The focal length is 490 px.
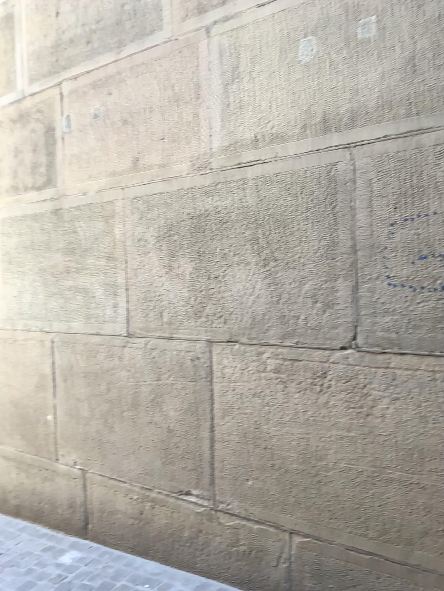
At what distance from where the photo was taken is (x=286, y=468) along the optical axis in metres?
2.40

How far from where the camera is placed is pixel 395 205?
206cm

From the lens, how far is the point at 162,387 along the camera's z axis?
2.85m

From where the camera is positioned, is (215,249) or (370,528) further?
(215,249)

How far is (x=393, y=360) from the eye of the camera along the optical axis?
209cm

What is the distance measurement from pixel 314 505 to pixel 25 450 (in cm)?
230

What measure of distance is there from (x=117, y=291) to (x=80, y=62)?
1.49m

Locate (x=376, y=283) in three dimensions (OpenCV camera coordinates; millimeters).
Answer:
(662, -42, 2123)

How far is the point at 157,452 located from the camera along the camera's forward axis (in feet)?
9.48

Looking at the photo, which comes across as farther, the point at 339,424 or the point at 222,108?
the point at 222,108

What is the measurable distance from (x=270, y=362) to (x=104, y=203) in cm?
146

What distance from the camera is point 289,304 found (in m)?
2.37

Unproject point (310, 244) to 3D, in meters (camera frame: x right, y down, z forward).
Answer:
(0.40, -0.23, 2.29)

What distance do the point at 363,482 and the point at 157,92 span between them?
7.52ft

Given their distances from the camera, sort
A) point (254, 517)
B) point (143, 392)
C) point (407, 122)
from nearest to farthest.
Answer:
point (407, 122), point (254, 517), point (143, 392)

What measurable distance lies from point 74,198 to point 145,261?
75cm

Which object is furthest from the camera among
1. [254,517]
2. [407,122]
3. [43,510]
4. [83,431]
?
[43,510]

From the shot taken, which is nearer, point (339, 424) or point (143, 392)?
point (339, 424)

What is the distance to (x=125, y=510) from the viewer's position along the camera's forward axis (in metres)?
3.07

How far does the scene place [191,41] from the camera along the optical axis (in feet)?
8.66

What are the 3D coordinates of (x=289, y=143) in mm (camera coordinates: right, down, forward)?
(312, -711, 2328)

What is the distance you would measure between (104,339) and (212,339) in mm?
844

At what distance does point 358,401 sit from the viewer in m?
2.18
